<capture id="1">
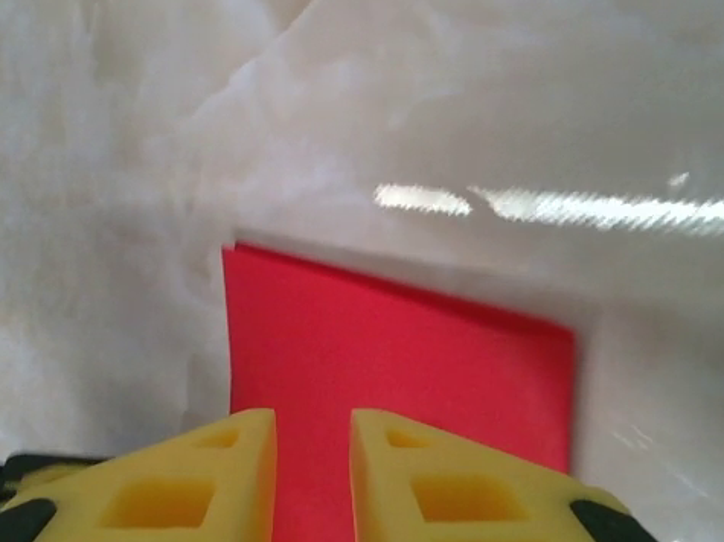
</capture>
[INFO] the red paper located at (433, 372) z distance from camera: 128 mm
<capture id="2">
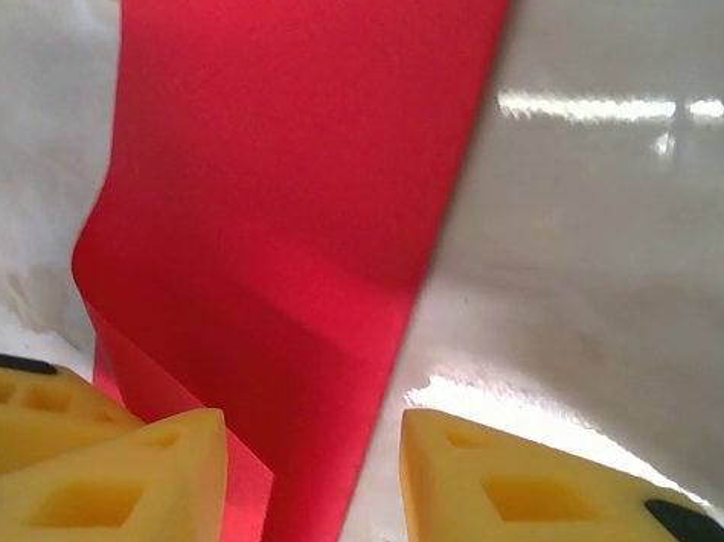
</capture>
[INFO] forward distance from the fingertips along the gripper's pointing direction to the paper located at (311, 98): 46 mm
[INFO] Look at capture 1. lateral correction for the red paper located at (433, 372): right
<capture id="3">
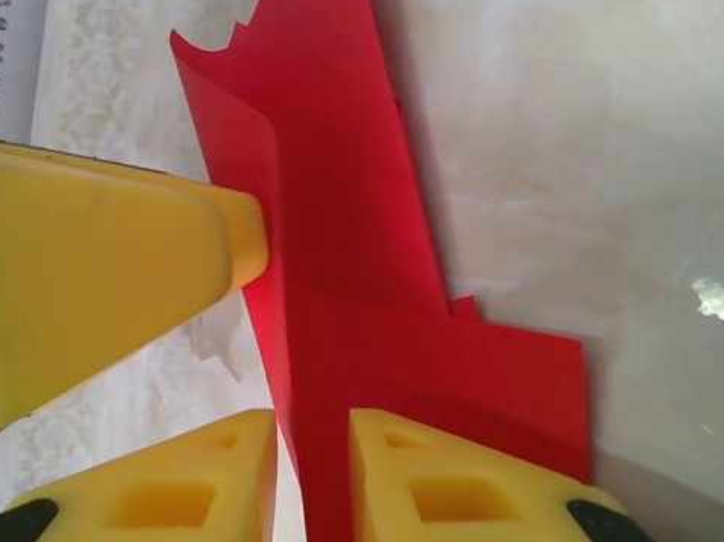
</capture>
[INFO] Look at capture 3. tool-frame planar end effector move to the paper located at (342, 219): 6 mm to the right / 19 mm up
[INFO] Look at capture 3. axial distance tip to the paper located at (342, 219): 37 mm
